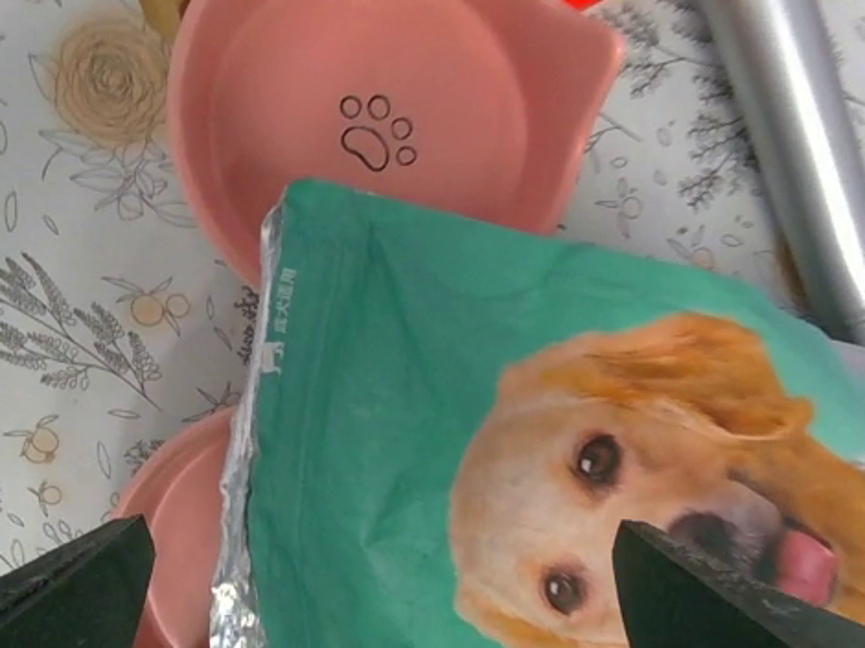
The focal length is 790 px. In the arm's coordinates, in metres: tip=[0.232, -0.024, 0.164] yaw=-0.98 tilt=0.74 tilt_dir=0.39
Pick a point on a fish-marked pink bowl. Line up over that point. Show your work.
Fish-marked pink bowl: at (416, 94)
Spot straight below the gripper: (340, 476)
Gap right in the image ≈ 0.034 m
Gap up in the image ≈ 0.116 m
Image right, in the arm's axes = (cos(yaw), sin(yaw)) = (cos(-0.98), sin(-0.98)) = (0.557, -0.830)
Image up, in the arm's axes = (-sin(yaw), cos(yaw)) = (0.830, 0.557)
Move = gap right × image right + gap up × image up = 0.034 × (0.557, -0.830) + 0.116 × (0.830, 0.557) = (0.115, 0.036) m
Target = tip + move = (0.232, -0.024) + (0.115, 0.036) = (0.347, 0.012) m
Length of the move = √(0.115² + 0.036²) = 0.121 m
Lined up before the move (within 0.02 m)? 0.121 ≥ 0.02, so no
